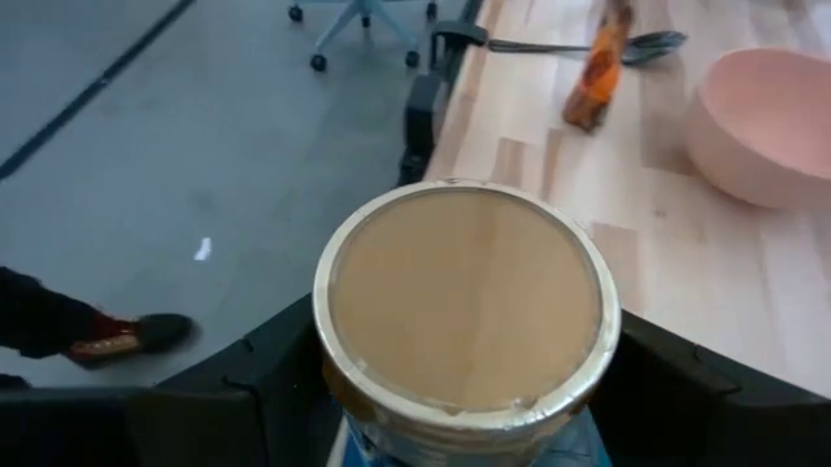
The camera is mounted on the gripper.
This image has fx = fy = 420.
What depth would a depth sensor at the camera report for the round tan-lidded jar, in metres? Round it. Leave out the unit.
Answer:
0.08
